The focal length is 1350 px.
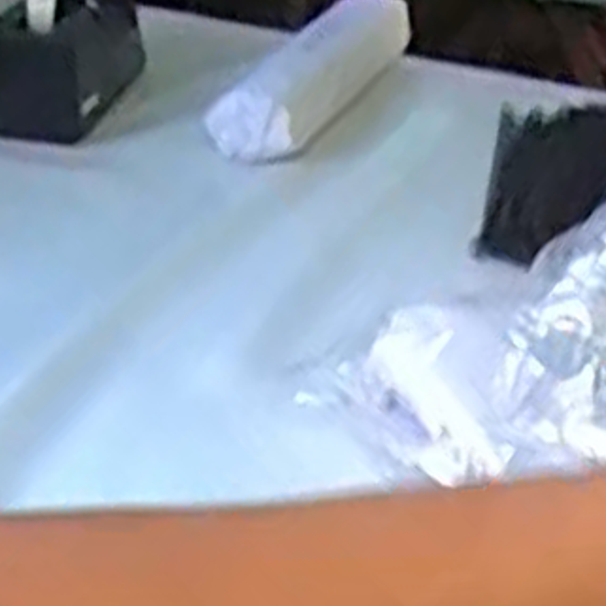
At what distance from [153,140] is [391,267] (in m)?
0.269

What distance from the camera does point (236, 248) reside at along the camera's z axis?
1030 millimetres

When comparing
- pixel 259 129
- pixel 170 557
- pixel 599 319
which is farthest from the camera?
pixel 259 129

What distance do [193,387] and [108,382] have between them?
0.055 metres

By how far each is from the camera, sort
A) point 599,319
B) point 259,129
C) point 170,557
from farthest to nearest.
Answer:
point 259,129, point 599,319, point 170,557

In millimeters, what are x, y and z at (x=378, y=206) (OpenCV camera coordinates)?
(61, -76, 1083)

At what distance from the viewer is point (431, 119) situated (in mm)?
1193

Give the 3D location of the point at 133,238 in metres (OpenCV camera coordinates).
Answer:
(-0.126, -0.047, 1.024)

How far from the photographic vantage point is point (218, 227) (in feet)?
3.426

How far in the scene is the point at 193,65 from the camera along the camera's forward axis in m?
1.336

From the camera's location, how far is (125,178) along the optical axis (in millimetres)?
1098

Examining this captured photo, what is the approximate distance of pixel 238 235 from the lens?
3.421 ft

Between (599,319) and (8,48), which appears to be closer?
(599,319)

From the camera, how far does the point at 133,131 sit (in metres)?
1.160

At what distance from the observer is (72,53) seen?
1100 mm

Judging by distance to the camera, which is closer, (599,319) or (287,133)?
(599,319)

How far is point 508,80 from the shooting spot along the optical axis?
1.230 meters

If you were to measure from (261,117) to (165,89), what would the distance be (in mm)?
210

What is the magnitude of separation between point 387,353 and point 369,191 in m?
0.354

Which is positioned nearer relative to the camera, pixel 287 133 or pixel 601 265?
pixel 601 265

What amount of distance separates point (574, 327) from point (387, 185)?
0.425 meters

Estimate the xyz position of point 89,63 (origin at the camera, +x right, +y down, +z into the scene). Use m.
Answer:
(-0.170, -0.191, 1.116)

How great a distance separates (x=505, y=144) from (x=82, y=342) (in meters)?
0.430
